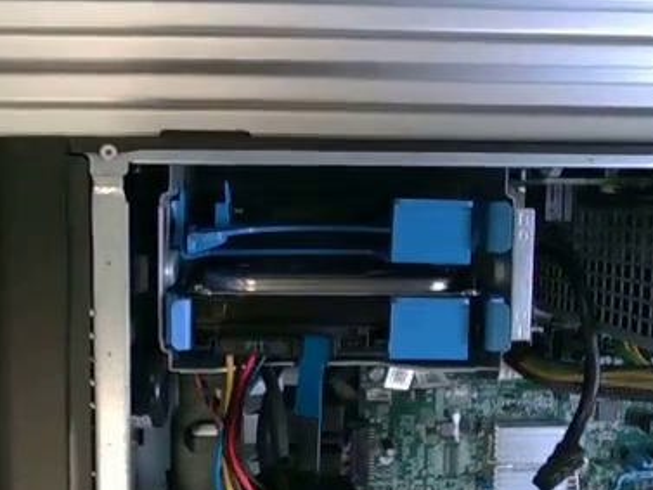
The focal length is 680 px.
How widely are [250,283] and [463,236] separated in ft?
0.24

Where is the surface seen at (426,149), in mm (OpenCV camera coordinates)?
(30, -29, 213)

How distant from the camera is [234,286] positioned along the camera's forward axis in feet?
0.76

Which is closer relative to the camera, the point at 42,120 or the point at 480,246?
the point at 480,246

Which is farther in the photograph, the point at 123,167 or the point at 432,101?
the point at 432,101

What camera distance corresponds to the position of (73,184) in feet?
0.66

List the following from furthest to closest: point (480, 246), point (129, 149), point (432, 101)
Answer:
1. point (432, 101)
2. point (480, 246)
3. point (129, 149)

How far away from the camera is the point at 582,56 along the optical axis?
397 millimetres

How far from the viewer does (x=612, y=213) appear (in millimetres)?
279

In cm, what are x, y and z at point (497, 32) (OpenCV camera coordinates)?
(9.5, -11.9, 39.0)

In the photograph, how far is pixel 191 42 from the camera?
368mm

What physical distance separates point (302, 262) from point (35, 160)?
95 millimetres

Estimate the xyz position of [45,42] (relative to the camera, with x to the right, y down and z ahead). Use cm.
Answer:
(-15.3, -11.1, 35.8)

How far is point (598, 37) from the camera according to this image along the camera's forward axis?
15.65 inches

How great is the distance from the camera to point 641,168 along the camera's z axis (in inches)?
9.56

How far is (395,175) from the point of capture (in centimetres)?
24.8

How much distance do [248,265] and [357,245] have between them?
4.0 centimetres

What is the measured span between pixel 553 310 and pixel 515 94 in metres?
0.13

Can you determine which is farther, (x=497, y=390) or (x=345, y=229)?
(x=497, y=390)

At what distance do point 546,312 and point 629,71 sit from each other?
15.6 centimetres

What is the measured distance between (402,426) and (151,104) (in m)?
0.22

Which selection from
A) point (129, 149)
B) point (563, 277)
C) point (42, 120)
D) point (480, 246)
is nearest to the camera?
point (129, 149)

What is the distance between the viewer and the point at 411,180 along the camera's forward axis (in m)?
0.24
